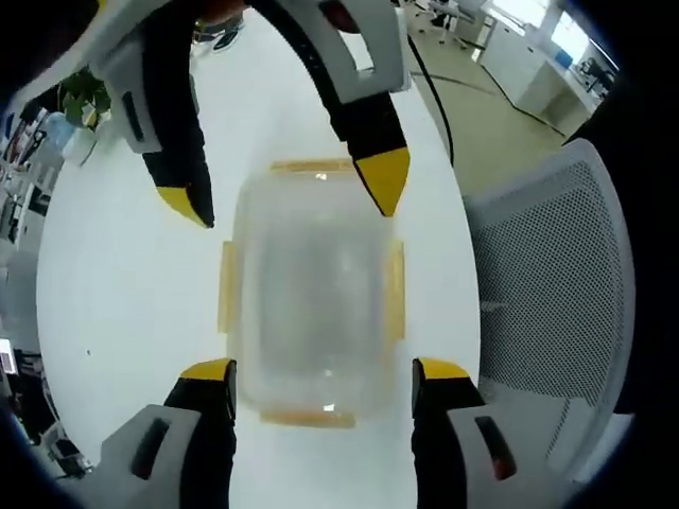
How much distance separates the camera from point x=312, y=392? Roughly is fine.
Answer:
About 18 centimeters from the camera.
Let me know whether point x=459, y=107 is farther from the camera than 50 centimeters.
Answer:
Yes.
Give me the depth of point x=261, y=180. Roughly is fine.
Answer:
It's roughly 23 centimeters from the lens.
